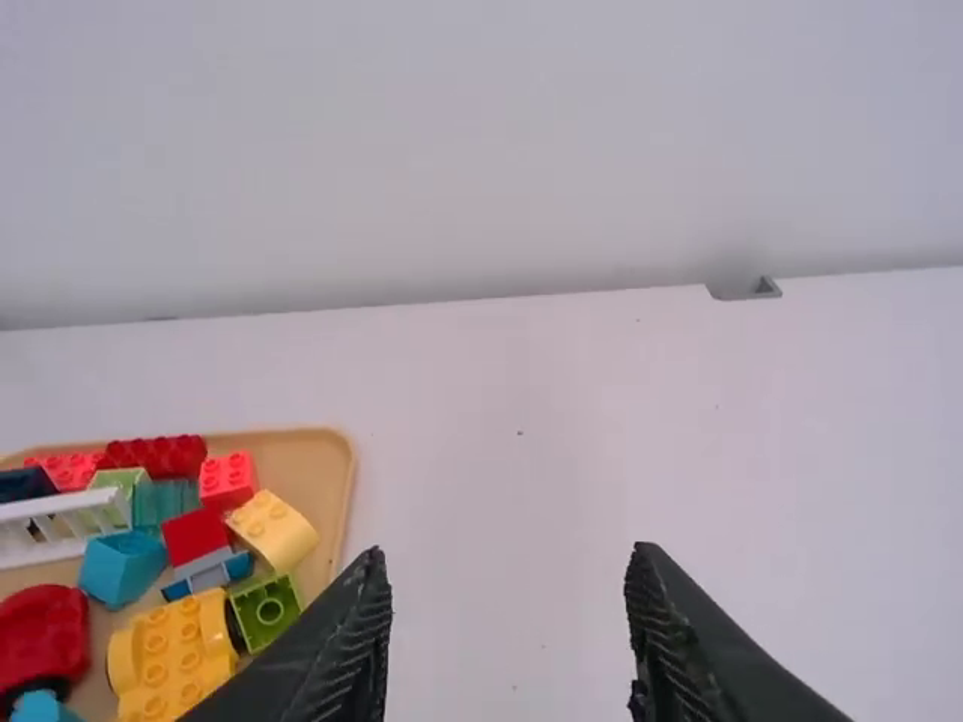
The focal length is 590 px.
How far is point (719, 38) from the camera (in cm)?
45.9
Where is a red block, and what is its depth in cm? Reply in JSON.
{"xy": [229, 477], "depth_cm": 38.5}
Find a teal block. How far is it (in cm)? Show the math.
Pixel: (125, 563)
Edges: (88, 542), (150, 586)
Size in pixels = √((150 − 88)² + (586 − 542)²) = 76 px
Real size ≈ 4.3 cm
Distance from the camera = focal length × real size / size in pixels = 590 × 4.3 / 76 = 33.4 cm
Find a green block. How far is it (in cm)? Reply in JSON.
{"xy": [265, 605], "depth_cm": 31.6}
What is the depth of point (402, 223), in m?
0.551
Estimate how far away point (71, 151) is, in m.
0.497
